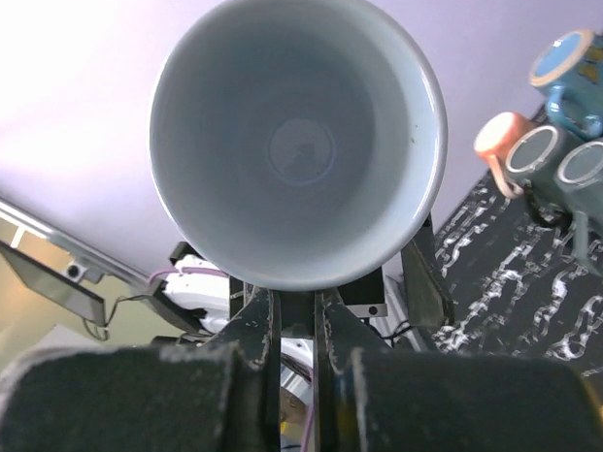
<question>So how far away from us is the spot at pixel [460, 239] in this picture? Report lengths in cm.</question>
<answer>66.8 cm from the camera.</answer>
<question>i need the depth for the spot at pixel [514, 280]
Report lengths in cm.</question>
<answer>Roughly 50.5 cm from the viewpoint.</answer>
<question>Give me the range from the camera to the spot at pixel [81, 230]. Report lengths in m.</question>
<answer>0.802 m.</answer>
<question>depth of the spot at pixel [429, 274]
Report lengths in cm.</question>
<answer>It's 19.0 cm away.</answer>
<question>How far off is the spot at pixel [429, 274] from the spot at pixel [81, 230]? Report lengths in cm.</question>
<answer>About 81.1 cm apart.</answer>
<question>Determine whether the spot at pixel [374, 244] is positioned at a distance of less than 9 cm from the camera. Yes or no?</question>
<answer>No.</answer>
